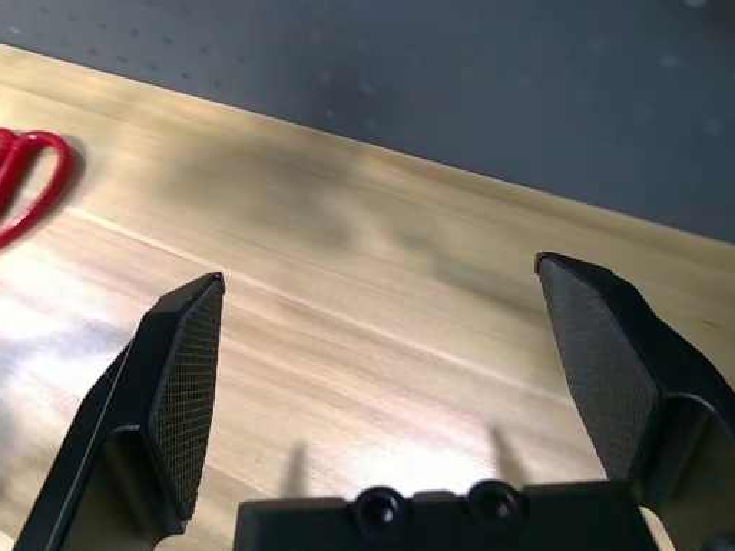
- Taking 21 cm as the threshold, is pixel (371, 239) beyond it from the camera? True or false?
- true
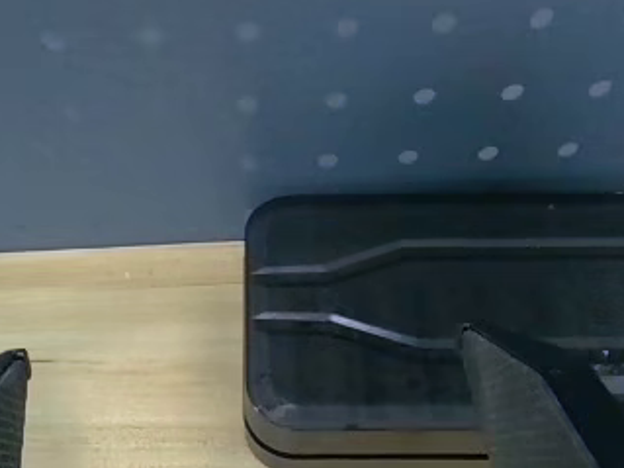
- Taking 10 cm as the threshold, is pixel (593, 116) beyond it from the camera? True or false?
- true
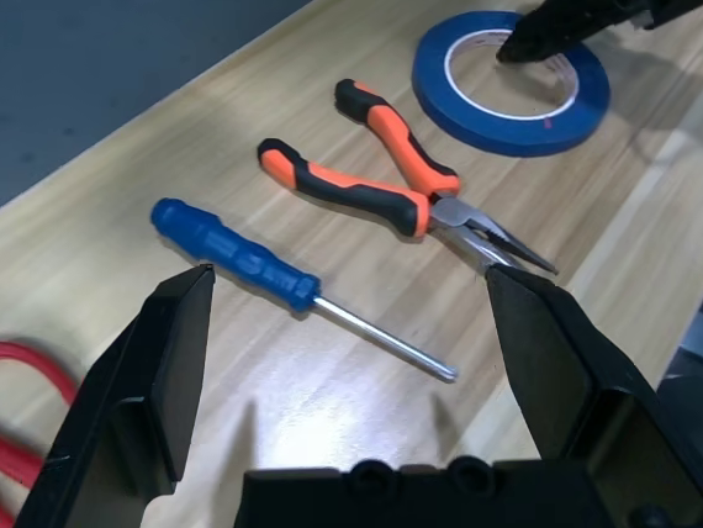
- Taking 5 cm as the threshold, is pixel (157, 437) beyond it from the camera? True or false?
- true
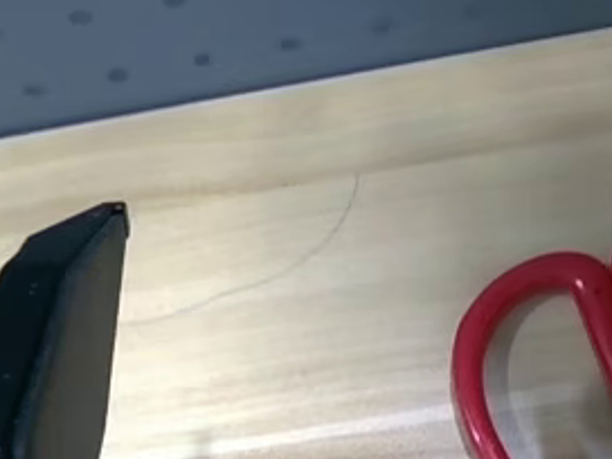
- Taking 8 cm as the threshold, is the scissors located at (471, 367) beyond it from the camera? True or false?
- true
